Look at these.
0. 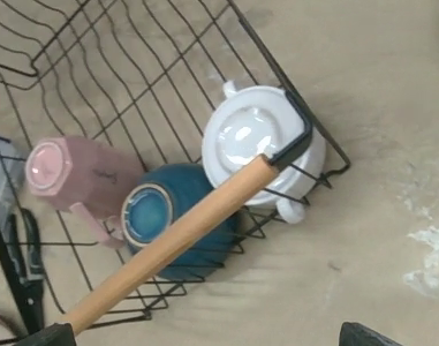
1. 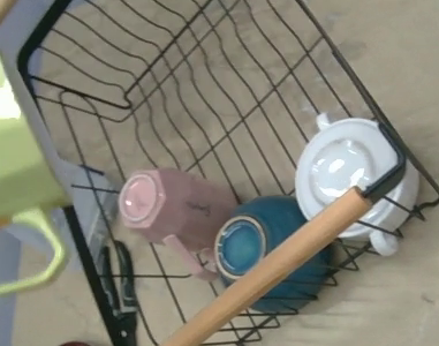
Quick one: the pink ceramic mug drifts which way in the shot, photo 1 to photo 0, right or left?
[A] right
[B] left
B

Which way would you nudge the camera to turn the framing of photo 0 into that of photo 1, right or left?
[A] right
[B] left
B

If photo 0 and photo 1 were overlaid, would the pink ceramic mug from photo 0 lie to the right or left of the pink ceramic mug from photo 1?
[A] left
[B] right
A

